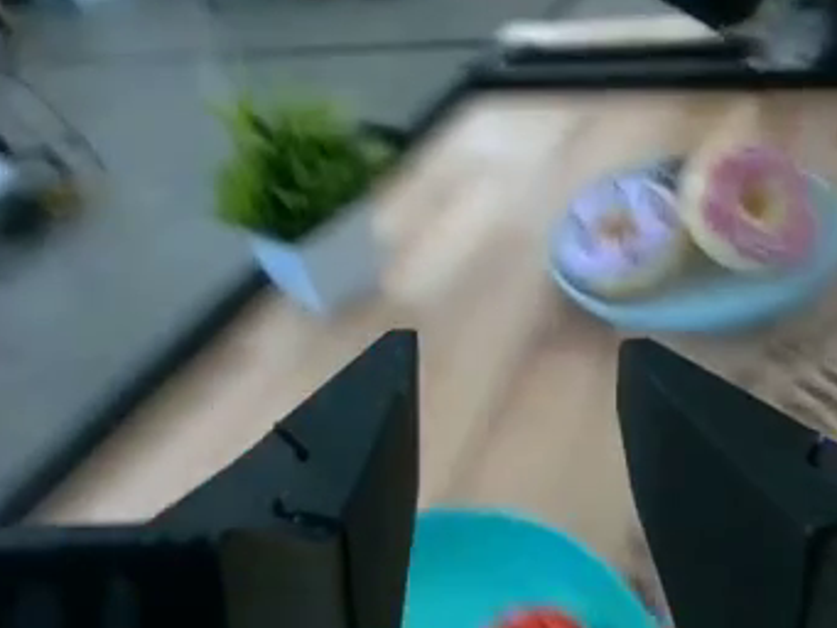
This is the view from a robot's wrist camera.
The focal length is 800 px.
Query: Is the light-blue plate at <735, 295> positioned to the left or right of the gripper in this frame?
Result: right
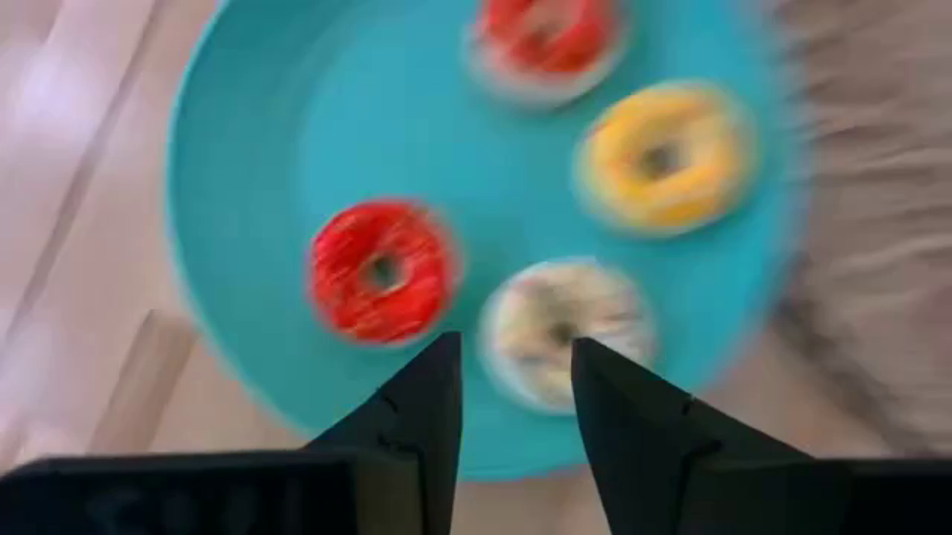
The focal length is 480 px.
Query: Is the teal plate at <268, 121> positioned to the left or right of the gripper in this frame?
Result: left
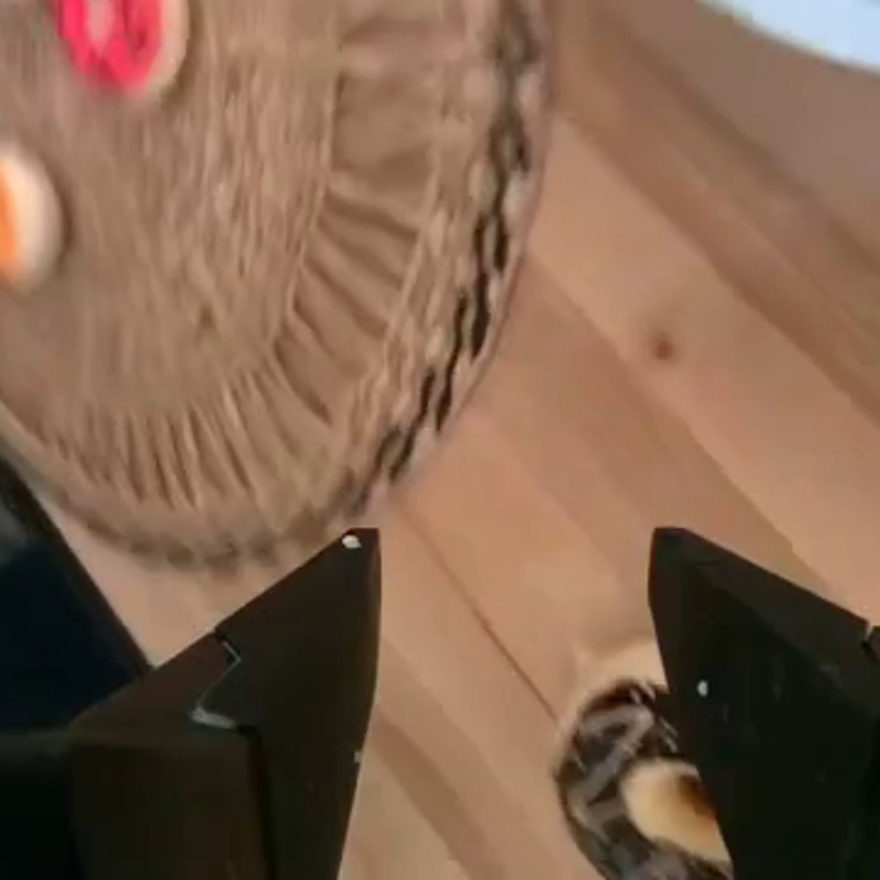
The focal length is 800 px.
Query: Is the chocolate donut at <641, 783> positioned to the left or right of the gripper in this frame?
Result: right
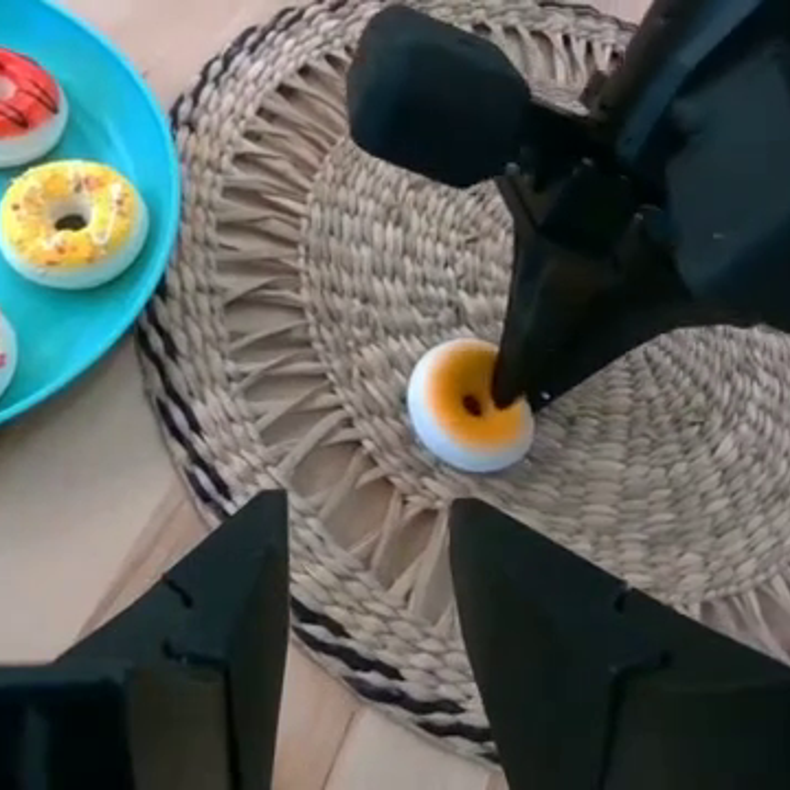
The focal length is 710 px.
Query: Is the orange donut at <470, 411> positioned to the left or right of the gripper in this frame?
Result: right
